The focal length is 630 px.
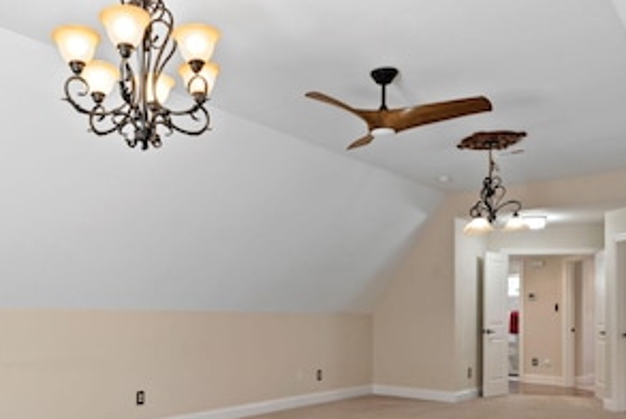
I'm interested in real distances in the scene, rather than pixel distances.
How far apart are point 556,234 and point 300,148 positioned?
523 centimetres

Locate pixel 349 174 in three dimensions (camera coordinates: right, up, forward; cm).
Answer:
(32, 31, 630)

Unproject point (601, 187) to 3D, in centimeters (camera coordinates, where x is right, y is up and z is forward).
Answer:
(304, 18, 733)

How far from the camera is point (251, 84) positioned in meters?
4.33

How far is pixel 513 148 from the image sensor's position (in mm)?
6163

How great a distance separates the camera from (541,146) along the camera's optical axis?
6066 mm

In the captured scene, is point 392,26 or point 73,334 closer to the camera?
point 392,26

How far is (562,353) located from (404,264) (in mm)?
4036

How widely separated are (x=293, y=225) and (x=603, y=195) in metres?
3.48

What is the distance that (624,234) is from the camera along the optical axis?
7.65 metres

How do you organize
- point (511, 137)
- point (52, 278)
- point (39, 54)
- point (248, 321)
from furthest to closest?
point (248, 321) > point (511, 137) > point (52, 278) > point (39, 54)

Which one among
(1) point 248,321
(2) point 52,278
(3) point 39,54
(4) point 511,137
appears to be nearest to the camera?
(3) point 39,54

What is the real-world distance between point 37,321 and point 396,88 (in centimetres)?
313

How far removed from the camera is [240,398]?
21.4ft

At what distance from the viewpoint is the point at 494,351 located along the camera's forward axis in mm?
8876

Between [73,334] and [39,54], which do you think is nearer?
[39,54]

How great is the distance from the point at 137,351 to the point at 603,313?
20.7 feet

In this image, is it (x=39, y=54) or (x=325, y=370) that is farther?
(x=325, y=370)

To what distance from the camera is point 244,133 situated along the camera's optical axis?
5.00m

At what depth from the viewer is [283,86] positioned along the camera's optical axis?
4.38 meters

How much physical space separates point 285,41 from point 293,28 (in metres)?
0.17

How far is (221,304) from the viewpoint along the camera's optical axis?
6326 mm

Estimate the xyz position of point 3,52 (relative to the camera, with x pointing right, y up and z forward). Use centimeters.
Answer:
(-169, 84, 343)
